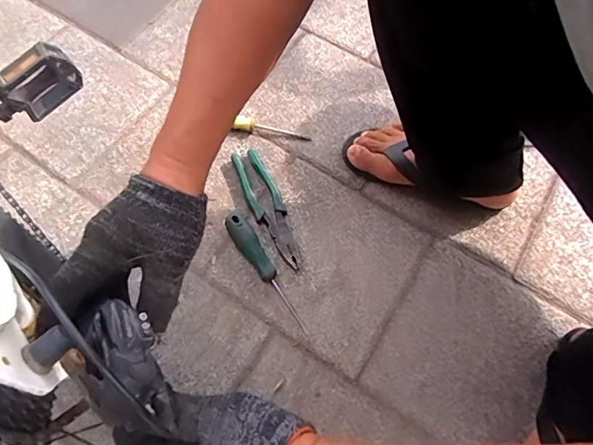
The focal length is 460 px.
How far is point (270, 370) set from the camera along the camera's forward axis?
0.60 m

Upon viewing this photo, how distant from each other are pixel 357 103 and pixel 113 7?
50.6 centimetres

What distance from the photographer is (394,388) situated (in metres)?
0.61

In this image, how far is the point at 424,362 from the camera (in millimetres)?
625

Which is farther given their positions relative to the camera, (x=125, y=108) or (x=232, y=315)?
(x=125, y=108)

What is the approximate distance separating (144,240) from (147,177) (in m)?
0.05

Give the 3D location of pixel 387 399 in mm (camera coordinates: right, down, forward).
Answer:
(114, 224, 601)

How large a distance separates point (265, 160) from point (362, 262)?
0.22 metres

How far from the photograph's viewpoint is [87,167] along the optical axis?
0.69 metres

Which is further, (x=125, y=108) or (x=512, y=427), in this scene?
(x=125, y=108)

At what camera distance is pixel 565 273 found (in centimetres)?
69.3

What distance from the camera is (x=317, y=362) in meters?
0.61

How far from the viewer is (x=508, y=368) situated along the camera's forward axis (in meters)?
0.63

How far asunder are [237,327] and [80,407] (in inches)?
12.80

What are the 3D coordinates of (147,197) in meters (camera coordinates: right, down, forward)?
(-0.116, -0.020, 0.348)

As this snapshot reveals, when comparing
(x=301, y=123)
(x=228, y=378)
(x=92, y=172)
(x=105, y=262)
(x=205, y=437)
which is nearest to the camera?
(x=205, y=437)

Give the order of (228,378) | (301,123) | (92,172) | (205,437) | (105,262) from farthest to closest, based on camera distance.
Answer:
(301,123)
(92,172)
(228,378)
(105,262)
(205,437)

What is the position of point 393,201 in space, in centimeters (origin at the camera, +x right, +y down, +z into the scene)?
(14.9, -3.4, 72.3)

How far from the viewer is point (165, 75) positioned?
2.563 ft

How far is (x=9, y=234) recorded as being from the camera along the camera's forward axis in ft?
1.56

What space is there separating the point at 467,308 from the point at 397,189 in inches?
7.94

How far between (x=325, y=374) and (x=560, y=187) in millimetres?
479

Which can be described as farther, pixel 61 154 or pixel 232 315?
pixel 61 154
